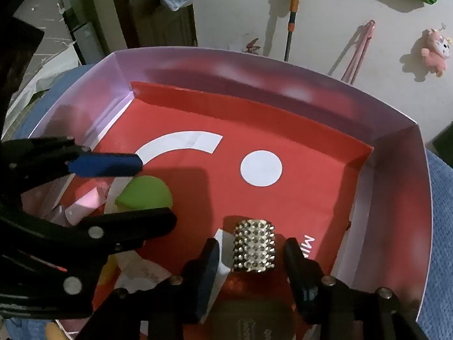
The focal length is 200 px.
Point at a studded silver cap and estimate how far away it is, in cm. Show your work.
Location: (255, 245)
Opposite edges: (253, 273), (255, 219)
Apparent size = sqrt((255 - 253)**2 + (273 - 219)**2) = 54 px
Physical size ~ 3.0 cm
Depth = focal length * physical size / apparent size = 200 * 3.0 / 54 = 11.1 cm
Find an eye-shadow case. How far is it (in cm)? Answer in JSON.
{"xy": [255, 337], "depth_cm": 8.7}
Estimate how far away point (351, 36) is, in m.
0.69
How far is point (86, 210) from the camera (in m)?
0.12
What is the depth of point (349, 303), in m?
0.06
